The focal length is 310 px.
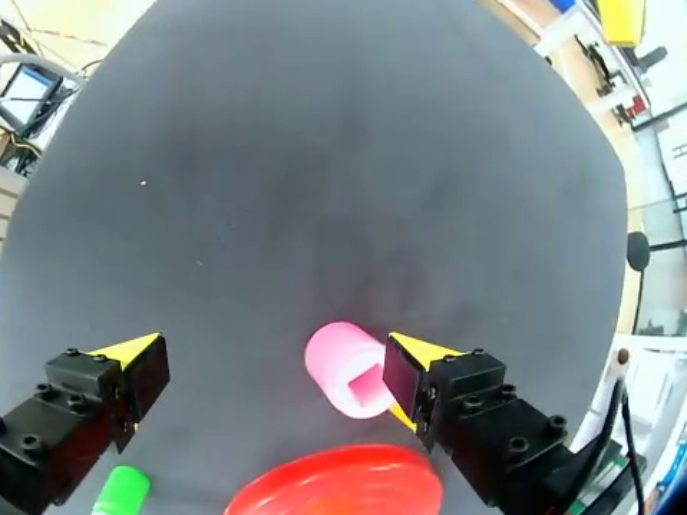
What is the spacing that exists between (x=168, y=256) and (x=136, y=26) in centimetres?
18.4

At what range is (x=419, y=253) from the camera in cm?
18.7

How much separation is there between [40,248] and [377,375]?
0.21 meters

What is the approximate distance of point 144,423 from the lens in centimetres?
13.6

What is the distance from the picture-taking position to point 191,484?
14.1 cm

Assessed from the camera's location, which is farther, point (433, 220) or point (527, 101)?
point (527, 101)

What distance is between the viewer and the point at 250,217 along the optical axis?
16.0 cm

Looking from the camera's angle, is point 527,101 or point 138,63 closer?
point 138,63

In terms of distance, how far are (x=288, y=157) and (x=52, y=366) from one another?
0.15m

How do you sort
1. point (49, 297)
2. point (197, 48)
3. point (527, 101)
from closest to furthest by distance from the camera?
point (49, 297) < point (197, 48) < point (527, 101)

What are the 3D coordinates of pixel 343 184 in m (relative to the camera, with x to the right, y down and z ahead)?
(0.001, -0.043, 0.175)

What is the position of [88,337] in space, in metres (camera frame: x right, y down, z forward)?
(-0.148, 0.053, 0.129)

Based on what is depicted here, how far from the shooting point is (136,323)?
13.9cm

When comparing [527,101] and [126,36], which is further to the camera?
[527,101]

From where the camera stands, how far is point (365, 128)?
0.18m

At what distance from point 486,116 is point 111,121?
0.28 meters

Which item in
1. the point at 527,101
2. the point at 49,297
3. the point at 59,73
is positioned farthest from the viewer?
the point at 59,73

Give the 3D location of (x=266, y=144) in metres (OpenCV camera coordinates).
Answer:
(-0.044, -0.066, 0.164)

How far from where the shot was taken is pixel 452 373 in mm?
71

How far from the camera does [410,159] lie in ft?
0.62

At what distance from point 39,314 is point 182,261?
0.12 metres

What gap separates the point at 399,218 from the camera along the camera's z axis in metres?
0.18

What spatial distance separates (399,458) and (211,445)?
11.9 cm
